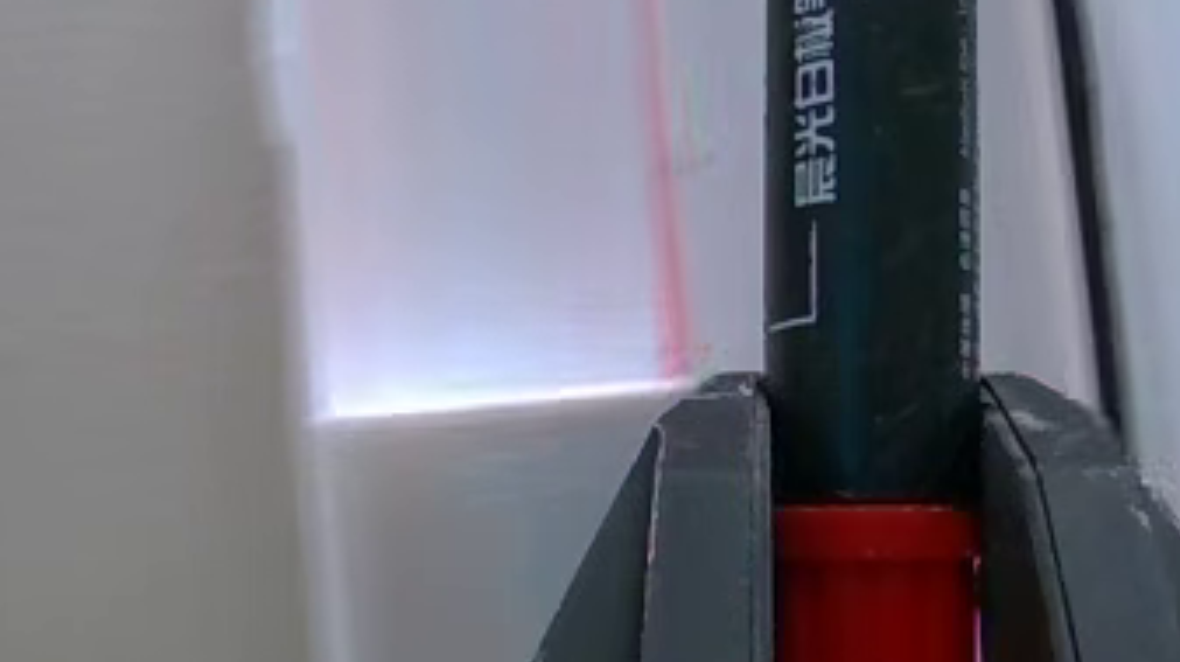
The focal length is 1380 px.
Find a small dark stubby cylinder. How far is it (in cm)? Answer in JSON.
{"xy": [873, 47], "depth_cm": 10.8}
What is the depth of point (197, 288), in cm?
15.0
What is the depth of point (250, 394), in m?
0.150
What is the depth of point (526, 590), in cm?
14.6
